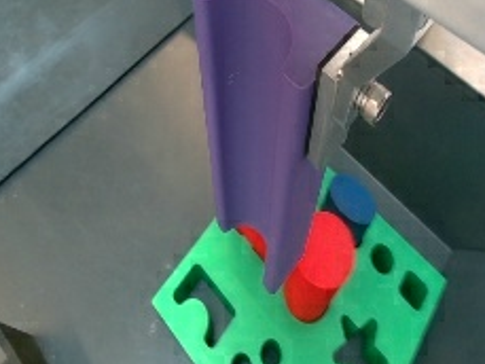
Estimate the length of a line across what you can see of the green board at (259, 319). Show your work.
True size ≈ 28.1 cm
Opposite edges: (164, 319), (430, 319)
Apparent size = 430 − 164 = 266 px
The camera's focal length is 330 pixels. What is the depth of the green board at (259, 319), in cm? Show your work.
Depth = focal length × true size / apparent size = 330 × 28.1 / 266 = 34.9 cm
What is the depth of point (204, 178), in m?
0.463
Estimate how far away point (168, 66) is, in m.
0.542
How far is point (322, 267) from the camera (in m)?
0.266
